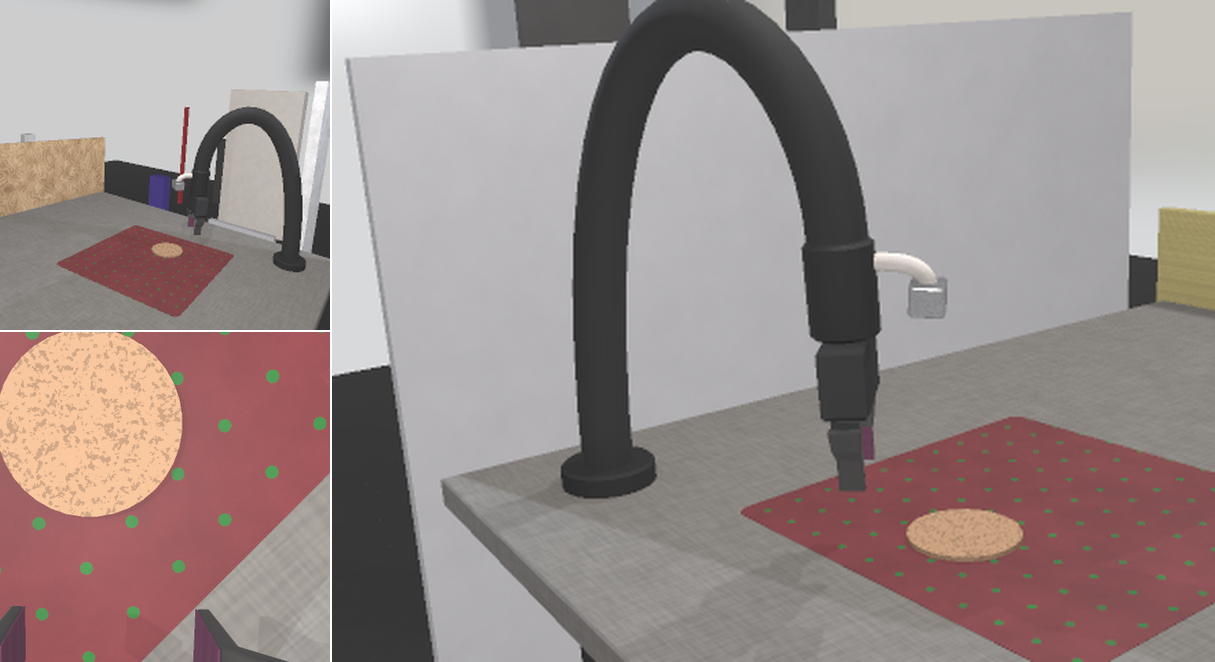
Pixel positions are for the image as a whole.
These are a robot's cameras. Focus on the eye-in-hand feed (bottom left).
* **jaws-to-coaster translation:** left 10 mm, up 81 mm and forward 57 mm
